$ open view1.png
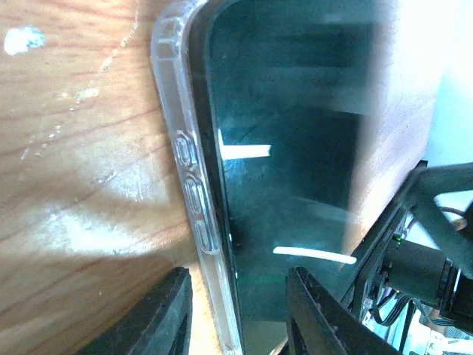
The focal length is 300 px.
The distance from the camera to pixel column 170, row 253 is 90 millimetres.
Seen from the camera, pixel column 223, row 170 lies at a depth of 87 millimetres.
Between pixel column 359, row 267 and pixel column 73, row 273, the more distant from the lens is pixel column 359, row 267.
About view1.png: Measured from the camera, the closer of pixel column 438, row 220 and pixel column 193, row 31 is pixel column 193, row 31.
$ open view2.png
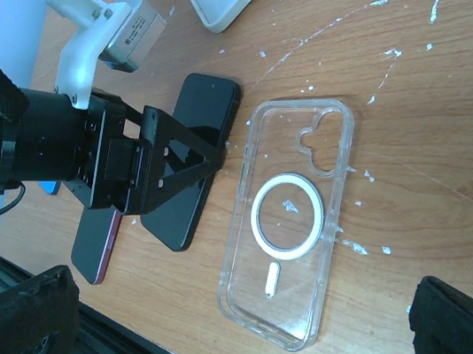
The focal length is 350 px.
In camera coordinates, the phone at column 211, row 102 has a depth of 284 millimetres.
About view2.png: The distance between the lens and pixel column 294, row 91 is 242 millimetres.
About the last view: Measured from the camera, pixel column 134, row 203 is 214 millimetres away.
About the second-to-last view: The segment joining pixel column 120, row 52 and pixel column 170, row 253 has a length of 57 millimetres.
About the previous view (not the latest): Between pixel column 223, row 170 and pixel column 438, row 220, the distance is 108 millimetres.
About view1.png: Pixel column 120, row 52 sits 65 millimetres from the camera.
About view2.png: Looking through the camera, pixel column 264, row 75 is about 263 millimetres away.
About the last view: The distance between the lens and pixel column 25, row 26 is 699 millimetres.
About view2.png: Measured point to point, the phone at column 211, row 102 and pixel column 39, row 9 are 650 millimetres apart.
